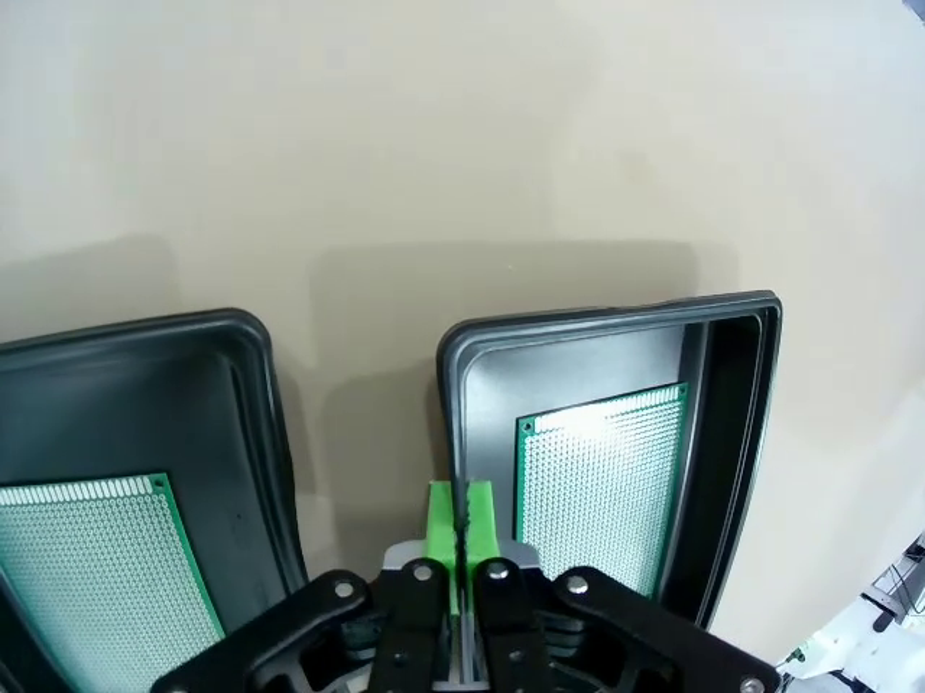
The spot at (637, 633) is 9.8 cm above the table.
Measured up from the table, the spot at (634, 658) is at 9.9 cm.
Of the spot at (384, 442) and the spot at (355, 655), the spot at (355, 655) is higher.
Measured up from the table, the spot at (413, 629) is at 7.8 cm.
